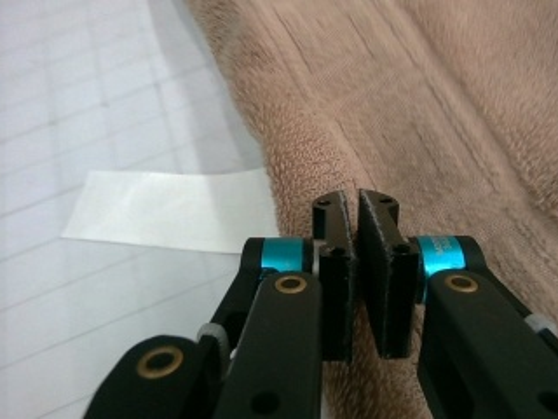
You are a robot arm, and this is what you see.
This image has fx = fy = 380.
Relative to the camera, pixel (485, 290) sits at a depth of 6 cm.
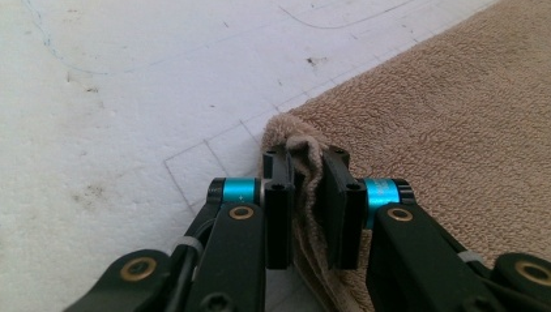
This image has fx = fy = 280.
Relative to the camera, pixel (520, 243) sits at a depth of 10 cm.
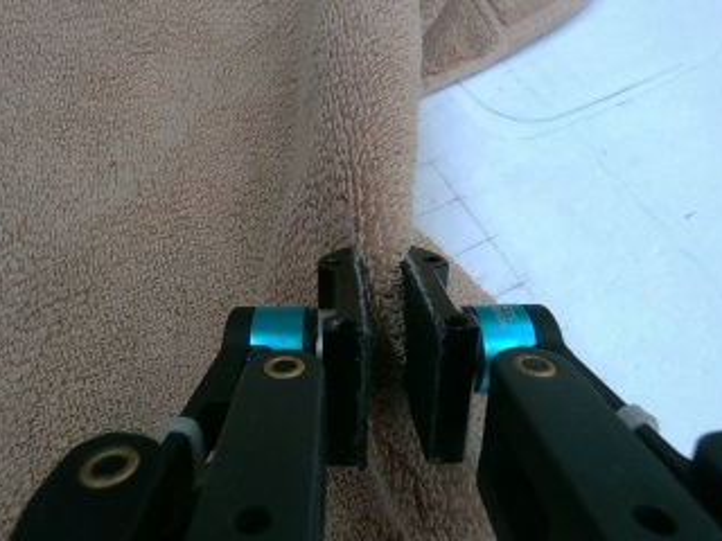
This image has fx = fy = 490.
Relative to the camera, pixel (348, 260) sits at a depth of 10 cm.
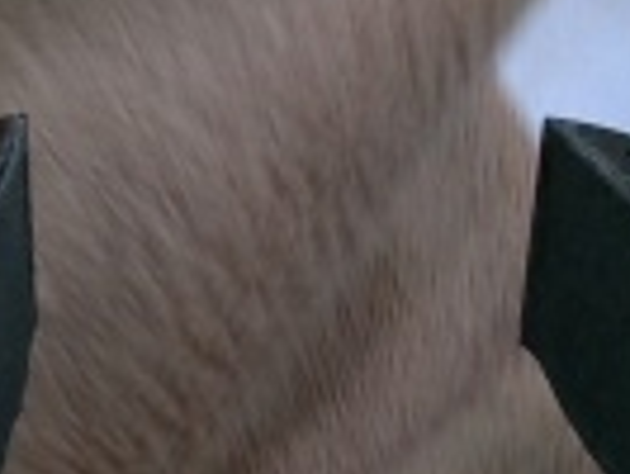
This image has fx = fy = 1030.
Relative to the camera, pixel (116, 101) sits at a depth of 11 cm.
